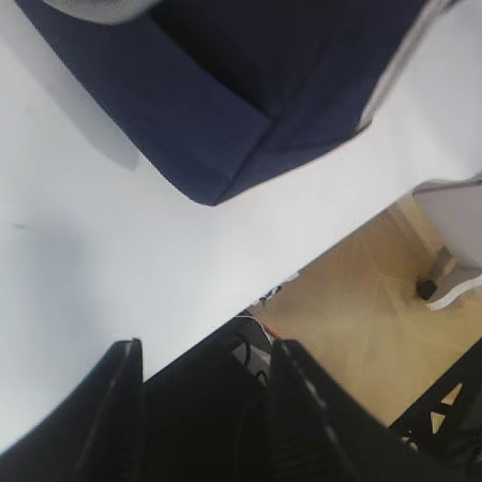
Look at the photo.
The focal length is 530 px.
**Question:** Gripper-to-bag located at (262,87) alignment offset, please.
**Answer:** Slide 23 mm right and 53 mm up.

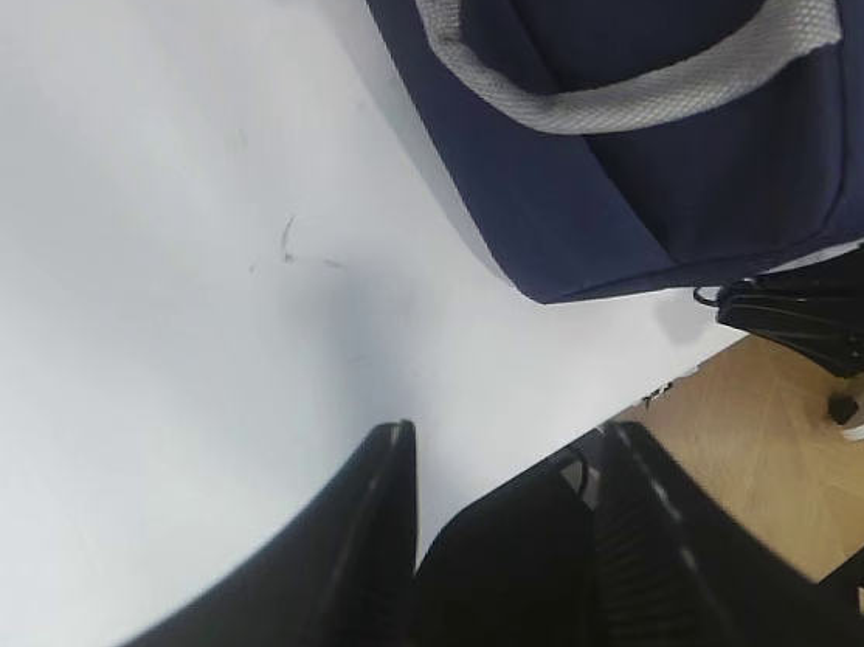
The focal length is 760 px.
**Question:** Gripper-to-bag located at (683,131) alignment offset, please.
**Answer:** Slide 57 mm right and 28 mm up.

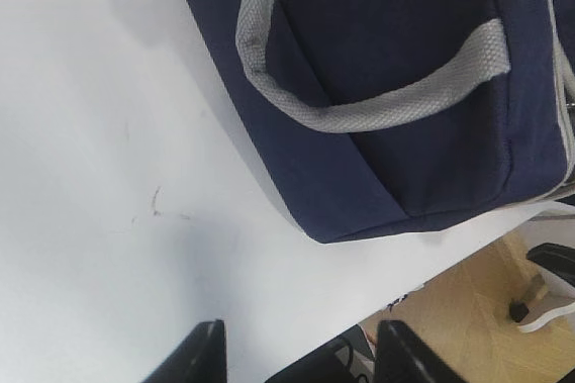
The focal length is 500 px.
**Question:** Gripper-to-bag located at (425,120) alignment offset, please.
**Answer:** Slide 60 mm right and 34 mm up.

